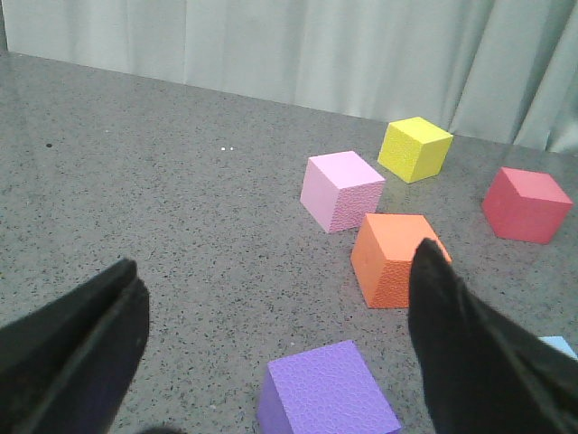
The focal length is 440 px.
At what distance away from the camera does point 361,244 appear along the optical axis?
405mm

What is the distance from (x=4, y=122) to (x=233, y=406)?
457mm

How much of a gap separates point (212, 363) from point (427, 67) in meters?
0.536

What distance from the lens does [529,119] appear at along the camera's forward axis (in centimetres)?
70.1

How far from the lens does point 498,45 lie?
0.632m

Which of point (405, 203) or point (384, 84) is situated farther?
point (384, 84)

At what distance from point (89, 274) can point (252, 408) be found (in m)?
0.178

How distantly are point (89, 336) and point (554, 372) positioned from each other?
76 mm

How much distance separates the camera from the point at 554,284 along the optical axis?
1.499ft

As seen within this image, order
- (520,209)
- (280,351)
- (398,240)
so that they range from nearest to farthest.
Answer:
(280,351) → (398,240) → (520,209)

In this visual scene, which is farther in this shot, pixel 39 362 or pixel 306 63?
pixel 306 63

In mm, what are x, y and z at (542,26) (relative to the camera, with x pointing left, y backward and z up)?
(-349, -617, 235)

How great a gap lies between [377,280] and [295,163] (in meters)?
0.241

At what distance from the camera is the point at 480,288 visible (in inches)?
17.10

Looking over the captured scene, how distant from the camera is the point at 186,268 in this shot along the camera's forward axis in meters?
0.396

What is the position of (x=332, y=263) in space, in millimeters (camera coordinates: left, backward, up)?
(-42, -430, -65)

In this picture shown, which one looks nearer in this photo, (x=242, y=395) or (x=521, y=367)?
(x=521, y=367)

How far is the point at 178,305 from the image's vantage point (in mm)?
362

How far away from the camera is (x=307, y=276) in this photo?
1.345ft

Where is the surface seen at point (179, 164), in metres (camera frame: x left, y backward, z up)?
(0.132, -0.530, 0.039)

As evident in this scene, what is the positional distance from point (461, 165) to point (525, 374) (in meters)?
0.613

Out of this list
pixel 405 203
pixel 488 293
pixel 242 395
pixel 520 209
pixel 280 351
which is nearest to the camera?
pixel 242 395

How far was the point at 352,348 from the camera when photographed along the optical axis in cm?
28.3
